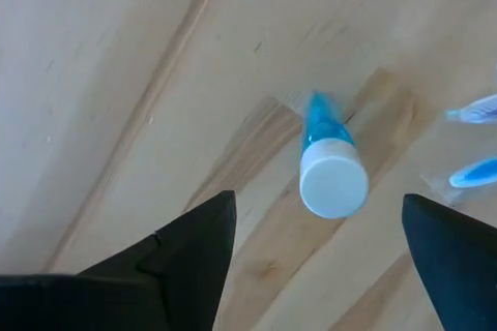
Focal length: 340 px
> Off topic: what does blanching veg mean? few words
Brief boiling, then chilling in ice water
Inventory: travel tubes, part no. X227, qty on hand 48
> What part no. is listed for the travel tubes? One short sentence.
The part number is X227.
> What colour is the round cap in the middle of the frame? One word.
White
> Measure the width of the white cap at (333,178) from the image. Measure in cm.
2.1 cm.
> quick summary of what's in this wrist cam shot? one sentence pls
A capped tube lies on a wood-patterned surface between dark gripper fingers, with two slim bluish items at the right edge.
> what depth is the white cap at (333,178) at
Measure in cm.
10.7 cm.
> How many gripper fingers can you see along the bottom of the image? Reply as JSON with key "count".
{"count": 2}
